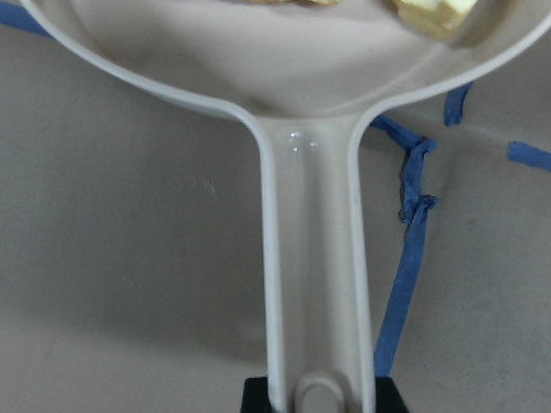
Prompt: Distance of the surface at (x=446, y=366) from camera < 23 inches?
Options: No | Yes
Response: Yes

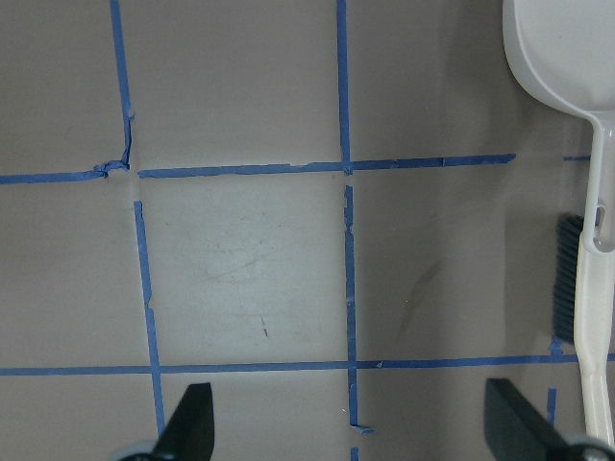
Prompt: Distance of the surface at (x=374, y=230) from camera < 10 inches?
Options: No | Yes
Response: No

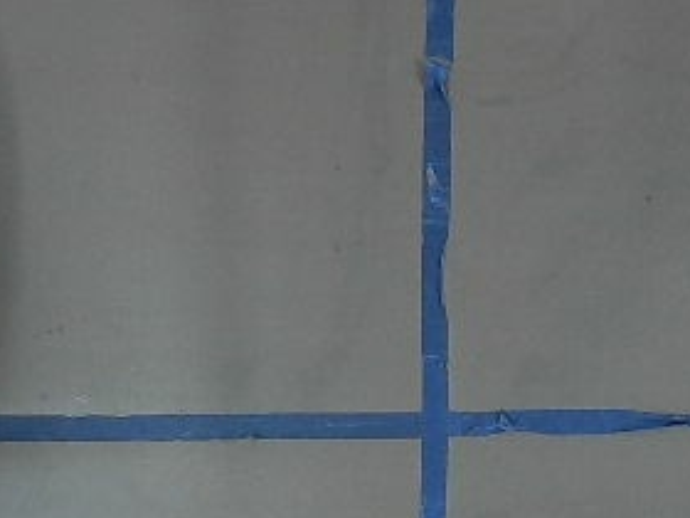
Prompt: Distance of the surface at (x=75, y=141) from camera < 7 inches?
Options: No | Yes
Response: No

